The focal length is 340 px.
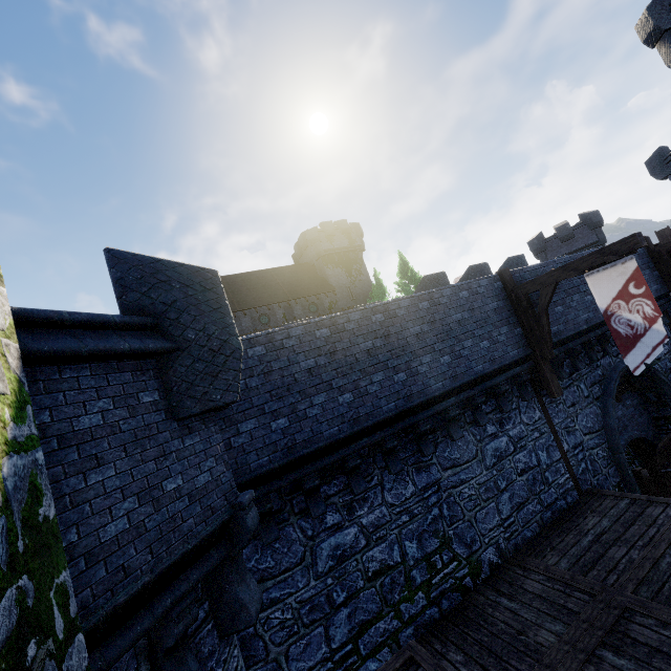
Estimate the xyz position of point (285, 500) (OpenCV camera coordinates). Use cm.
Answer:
(-99, 327, 664)

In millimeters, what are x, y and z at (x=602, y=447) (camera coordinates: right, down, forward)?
(8630, 3612, 10852)

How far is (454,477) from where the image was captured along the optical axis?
27.3 feet

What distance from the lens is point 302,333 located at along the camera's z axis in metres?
7.18

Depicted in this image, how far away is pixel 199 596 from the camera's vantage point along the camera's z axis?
12.9ft

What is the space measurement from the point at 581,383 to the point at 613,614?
7132 millimetres

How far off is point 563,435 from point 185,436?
11.0 metres

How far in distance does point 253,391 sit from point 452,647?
6.25 m

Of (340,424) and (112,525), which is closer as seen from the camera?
(112,525)

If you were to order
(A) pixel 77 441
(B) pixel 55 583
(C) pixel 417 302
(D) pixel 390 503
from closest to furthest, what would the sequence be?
(B) pixel 55 583 < (A) pixel 77 441 < (D) pixel 390 503 < (C) pixel 417 302

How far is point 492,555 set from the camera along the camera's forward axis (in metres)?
8.16

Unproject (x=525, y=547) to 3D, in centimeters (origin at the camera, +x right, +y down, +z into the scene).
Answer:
(482, 538, 850)

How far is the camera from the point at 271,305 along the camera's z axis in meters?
37.3

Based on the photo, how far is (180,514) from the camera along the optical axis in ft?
11.6

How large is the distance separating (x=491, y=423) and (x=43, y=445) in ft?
31.0

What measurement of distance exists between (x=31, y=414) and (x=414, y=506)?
7457 millimetres

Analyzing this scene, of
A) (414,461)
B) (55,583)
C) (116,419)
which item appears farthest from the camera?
(414,461)

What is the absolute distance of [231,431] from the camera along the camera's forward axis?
6.12 meters

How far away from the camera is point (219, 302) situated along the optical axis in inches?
175

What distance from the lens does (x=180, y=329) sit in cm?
417

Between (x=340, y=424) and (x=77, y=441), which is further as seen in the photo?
(x=340, y=424)

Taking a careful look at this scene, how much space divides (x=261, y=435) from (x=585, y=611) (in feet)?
22.4
